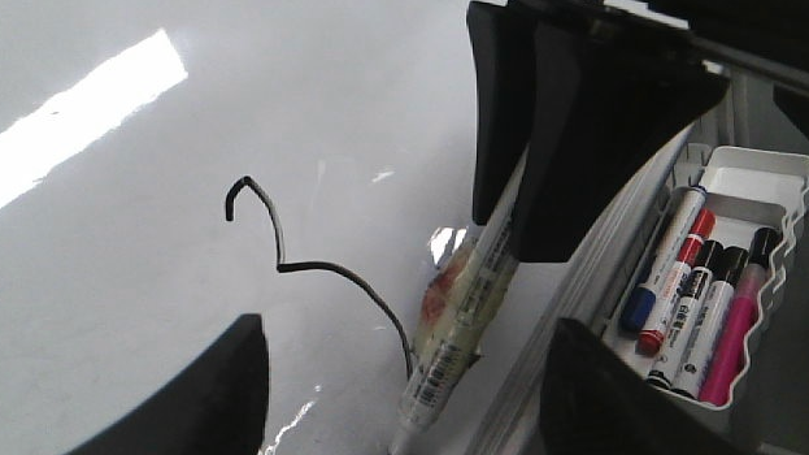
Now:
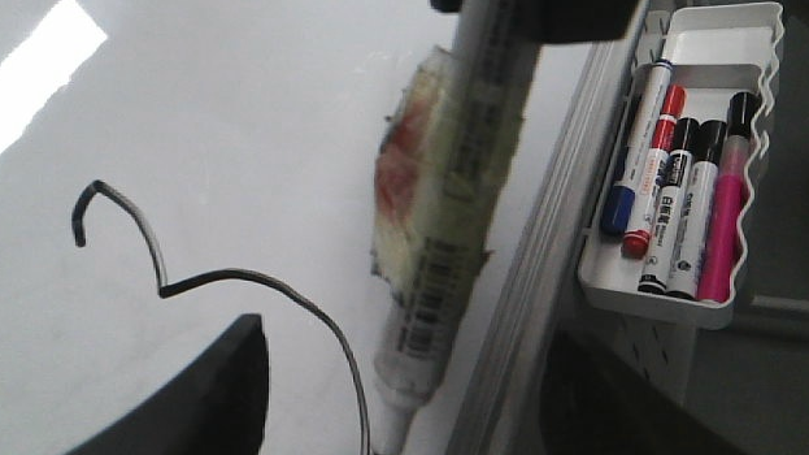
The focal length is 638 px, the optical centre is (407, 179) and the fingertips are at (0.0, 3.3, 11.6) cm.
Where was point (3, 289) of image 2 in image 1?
[171, 237]
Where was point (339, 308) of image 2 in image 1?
[402, 312]
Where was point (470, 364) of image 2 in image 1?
[497, 384]
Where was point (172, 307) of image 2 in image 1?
[284, 280]
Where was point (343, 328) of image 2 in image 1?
[404, 327]
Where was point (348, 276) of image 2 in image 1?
[410, 289]
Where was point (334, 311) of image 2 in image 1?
[398, 313]
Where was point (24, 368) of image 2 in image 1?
[176, 298]
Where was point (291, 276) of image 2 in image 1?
[372, 279]
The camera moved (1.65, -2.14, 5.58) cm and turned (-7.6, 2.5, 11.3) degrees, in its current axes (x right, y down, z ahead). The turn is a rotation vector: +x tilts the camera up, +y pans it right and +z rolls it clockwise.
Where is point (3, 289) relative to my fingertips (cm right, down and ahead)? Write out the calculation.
Match in image 1: (171, 237)
Lens distortion: small
With the camera's turn undone = (171, 237) rotated by (7.6, -2.5, -11.3) degrees = (149, 201)
Shift in x = 149 - 3 = 146 px
Pixels from centre = 149 - 407 = -258 px
Depth = (focal length * move right - pixels from centre * move ahead) / shift = (638 * 1.65 - (-258) * 5.58) / 146 = (1052.7 - (-1439.64)) / 146 = 2492.34 / 146 = 17.1 cm
Right of the camera = (x - centre x) * depth / focal length = (3 - 407) * 17.1 / 638 = -10.8 cm
Down from the camera = (y - centre y) * depth / focal length = (289 - 179) * 17.1 / 638 = 2.9 cm
From the fingertips = (right, down, depth) - fingertips = (-10.8, 2.9, 17.1) - (0.0, 3.3, 11.6) = (-10.8, -0.4, 5.5) cm
If I closed now, would that point be between the fingertips? no
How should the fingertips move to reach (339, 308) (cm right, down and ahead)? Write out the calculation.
Match in image 1: (402, 312)
Lens distortion: small
With the camera's turn undone = (402, 312) rotated by (7.6, -2.5, -11.3) degrees = (392, 227)
Shift in y = 227 - 308 = -81 px
Pixels from centre = 227 - 179 = 48 px
Depth = (focal length * move down - pixels from centre * move ahead) / shift = (638 * (-2.14) - 48 * 5.58) / (-81) = (-1365.32 - 267.84) / (-81) = -1633.16 / (-81) = 20.2 cm
Right of the camera = (x - centre x) * depth / focal length = (339 - 407) * 20.2 / 638 = -2.2 cm
Down from the camera = (y - centre y) * depth / focal length = (308 - 179) * 20.2 / 638 = 4.1 cm
From the fingertips = (right, down, depth) - fingertips = (-2.2, 4.1, 20.2) - (0.0, 3.3, 11.6) = (-2.2, 0.8, 8.6) cm
If I closed now, would that point be between the fingertips? no
